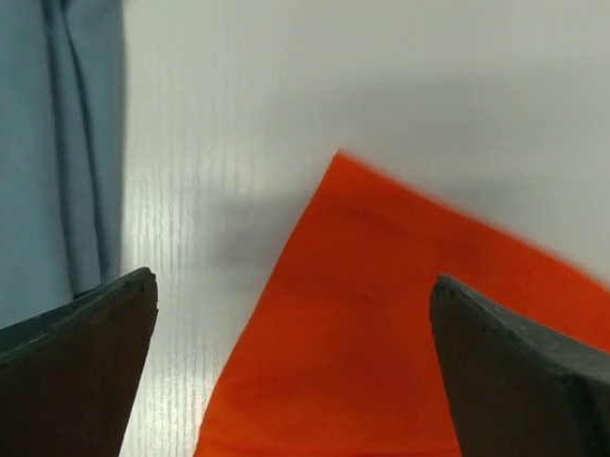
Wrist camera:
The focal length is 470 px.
closer to camera (the spot at pixel [576, 168] vs the spot at pixel [564, 379]) - the spot at pixel [564, 379]
the spot at pixel [338, 43] camera depth - 7.6 inches
measured depth of the spot at pixel [437, 158] - 7.8 inches
the spot at pixel [5, 107] depth - 6.6 inches
the spot at pixel [49, 206] depth (from camera) - 6.7 inches
